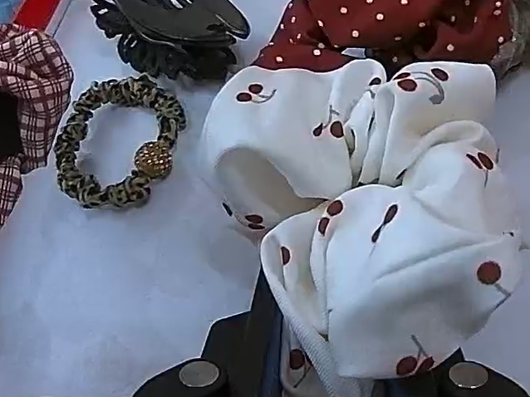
Because of the cherry-print scrunchie near column 370, row 187, which side of the frame is the safe lane, right or left?
A) left B) right
Answer:
A
If the pink-and-white checked fabric scrunchie near column 15, row 60 is towed to the left on screen, is it being pulled toward the cherry-print scrunchie near column 370, row 187?
A) no B) yes
Answer:
A
In pixel coordinates with the origin at the top-left and y increasing downward, which has the larger y value: the pink-and-white checked fabric scrunchie near column 15, row 60 or the cherry-print scrunchie near column 370, row 187?
A) the pink-and-white checked fabric scrunchie B) the cherry-print scrunchie
Answer:
B
